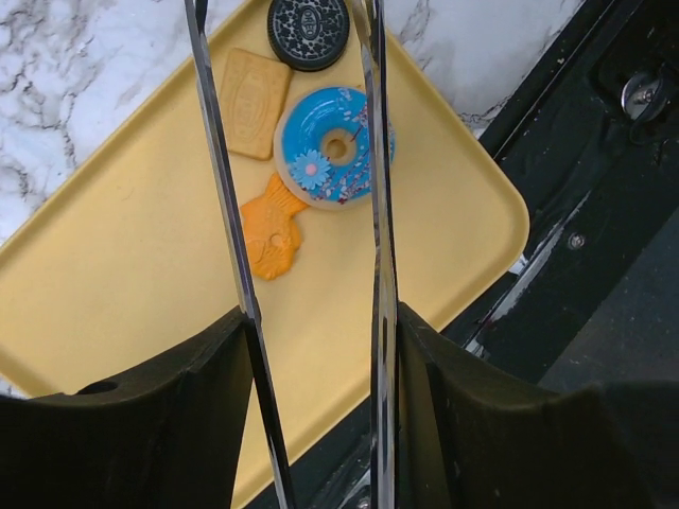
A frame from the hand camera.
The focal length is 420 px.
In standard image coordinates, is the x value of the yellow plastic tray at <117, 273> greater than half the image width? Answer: No.
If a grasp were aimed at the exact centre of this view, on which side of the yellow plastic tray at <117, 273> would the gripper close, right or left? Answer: Right.
